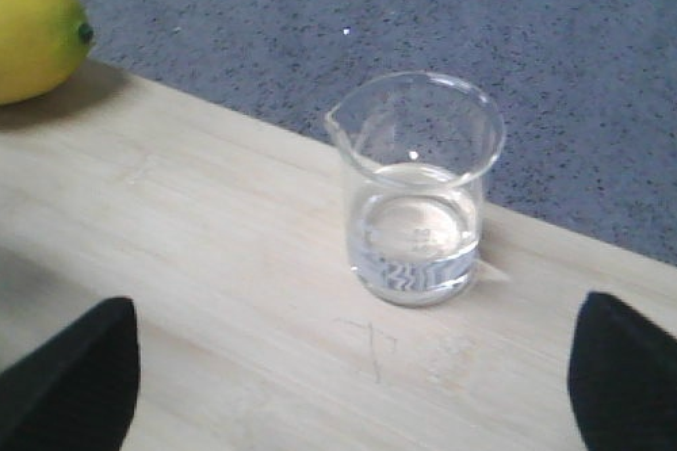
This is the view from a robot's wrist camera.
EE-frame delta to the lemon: 5.2 inches to the left, 1.1 inches up, 6.1 inches forward
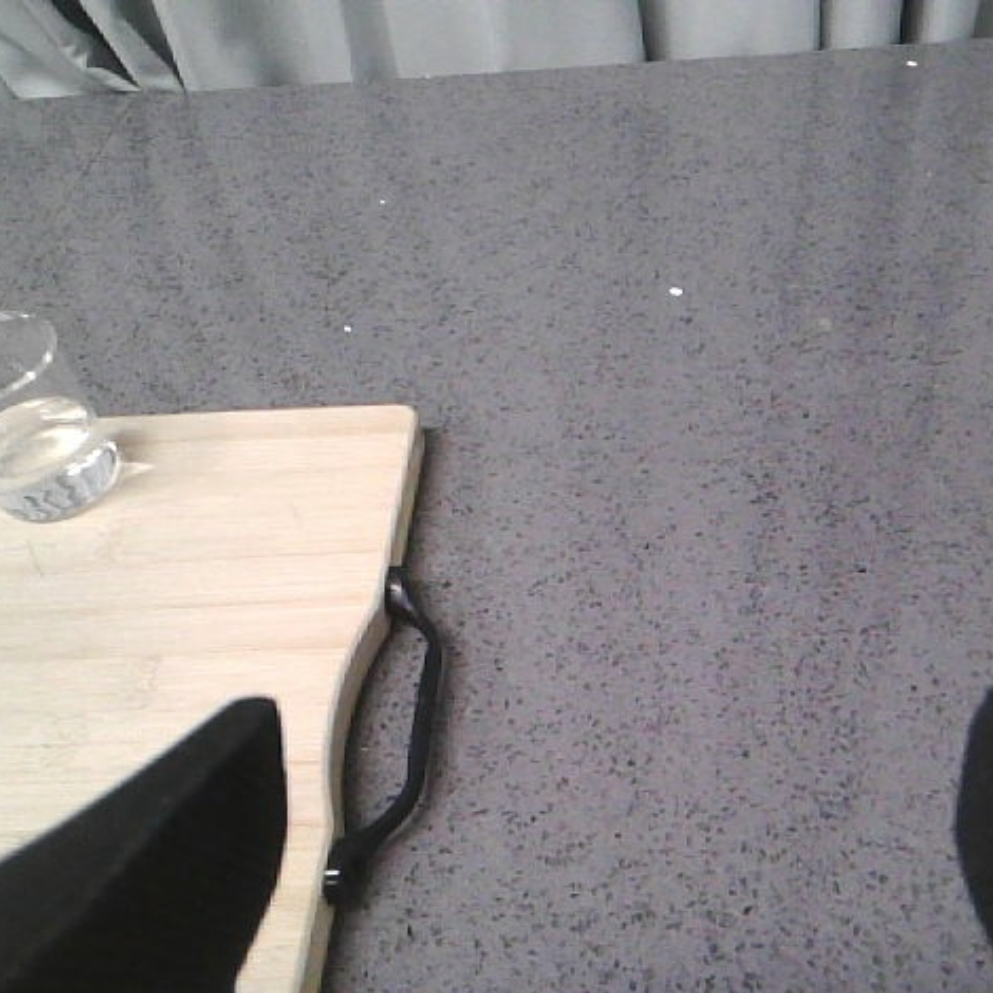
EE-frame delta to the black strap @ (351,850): 3.1 inches to the left, 5.0 inches down, 5.4 inches forward
